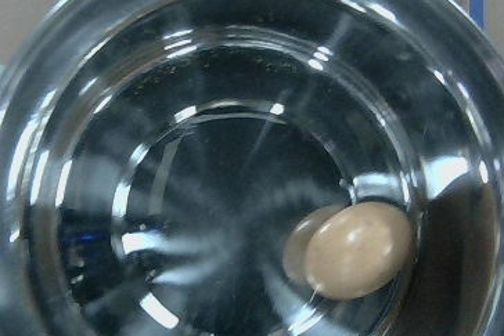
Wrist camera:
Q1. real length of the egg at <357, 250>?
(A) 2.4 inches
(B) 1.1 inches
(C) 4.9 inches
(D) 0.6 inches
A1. A

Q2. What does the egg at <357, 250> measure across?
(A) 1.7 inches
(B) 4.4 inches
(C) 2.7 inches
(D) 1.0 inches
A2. A

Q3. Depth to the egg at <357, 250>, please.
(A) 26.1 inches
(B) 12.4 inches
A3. B

